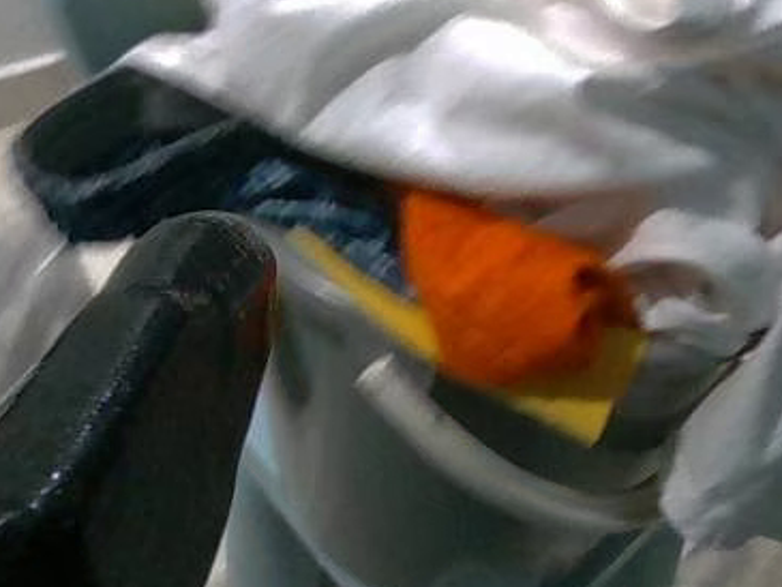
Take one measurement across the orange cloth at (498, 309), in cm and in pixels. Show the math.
True size ≈ 5.5 cm
Edge pixels: (471, 380), (531, 228)
Size in pixels = √((531 - 471)² + (380 - 228)²) = 163 px
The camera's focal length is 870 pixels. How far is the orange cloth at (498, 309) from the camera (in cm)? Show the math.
Depth = focal length × true size / size in pixels = 870 × 5.5 / 163 = 29.4 cm
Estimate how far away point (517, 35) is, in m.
0.29
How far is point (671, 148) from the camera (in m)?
0.29
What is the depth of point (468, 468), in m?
0.33
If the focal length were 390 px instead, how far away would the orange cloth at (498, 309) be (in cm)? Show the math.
Depth = focal length × true size / size in pixels = 390 × 5.5 / 163 = 13.2 cm
